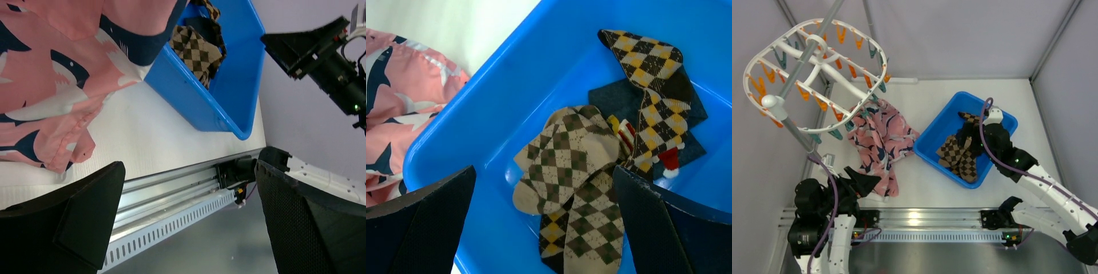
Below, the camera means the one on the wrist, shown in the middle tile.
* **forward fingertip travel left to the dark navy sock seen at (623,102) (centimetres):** 16.7
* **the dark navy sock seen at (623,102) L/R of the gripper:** right
